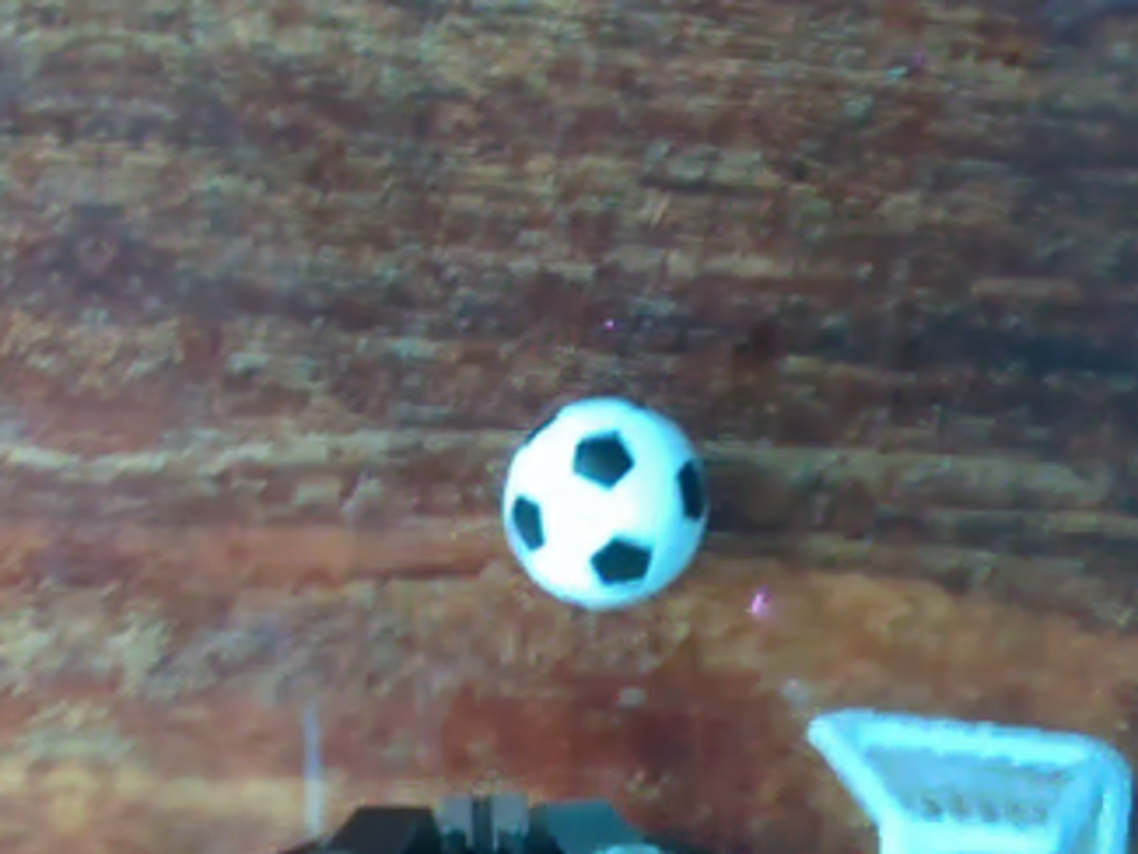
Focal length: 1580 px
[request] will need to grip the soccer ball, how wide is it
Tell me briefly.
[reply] That'd be about 36 mm.
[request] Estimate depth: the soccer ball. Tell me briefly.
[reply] The depth is 269 mm.
